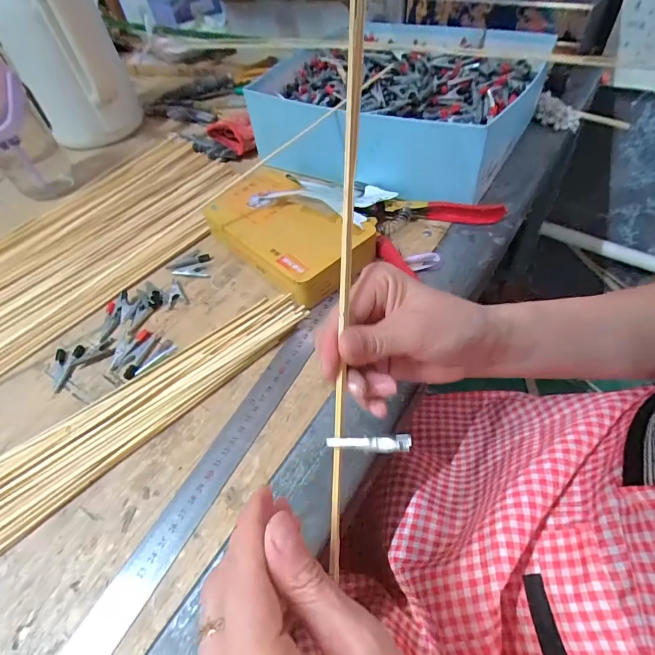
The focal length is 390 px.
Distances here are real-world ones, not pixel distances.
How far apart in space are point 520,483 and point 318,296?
226mm

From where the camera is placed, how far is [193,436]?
1.019 feet

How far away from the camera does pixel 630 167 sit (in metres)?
0.81

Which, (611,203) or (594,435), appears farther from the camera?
(611,203)

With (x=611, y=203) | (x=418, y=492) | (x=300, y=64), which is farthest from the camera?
(x=611, y=203)

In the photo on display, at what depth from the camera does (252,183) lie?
456 millimetres

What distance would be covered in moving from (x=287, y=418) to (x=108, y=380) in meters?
0.17

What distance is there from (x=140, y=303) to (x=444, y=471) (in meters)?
0.34

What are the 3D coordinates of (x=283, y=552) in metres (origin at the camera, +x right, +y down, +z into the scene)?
(-0.017, 0.086, 0.149)

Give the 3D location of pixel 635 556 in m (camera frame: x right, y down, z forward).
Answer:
(0.160, 0.119, 0.201)

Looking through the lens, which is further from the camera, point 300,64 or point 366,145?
point 300,64

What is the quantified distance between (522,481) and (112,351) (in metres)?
0.36

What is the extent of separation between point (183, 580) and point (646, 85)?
100.4cm

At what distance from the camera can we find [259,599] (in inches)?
5.30

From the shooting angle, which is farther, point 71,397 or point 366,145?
point 366,145

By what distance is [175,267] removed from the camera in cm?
42.9

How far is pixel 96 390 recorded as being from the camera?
1.129 ft

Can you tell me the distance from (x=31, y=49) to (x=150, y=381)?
55.9cm

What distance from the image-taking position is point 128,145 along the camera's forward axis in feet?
2.15

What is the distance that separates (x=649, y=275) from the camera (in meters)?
0.89

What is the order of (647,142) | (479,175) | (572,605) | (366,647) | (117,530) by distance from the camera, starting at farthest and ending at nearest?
1. (647,142)
2. (479,175)
3. (117,530)
4. (572,605)
5. (366,647)

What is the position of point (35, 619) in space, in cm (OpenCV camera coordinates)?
(-18.4, 18.4, 24.4)

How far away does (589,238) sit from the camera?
2.998 feet
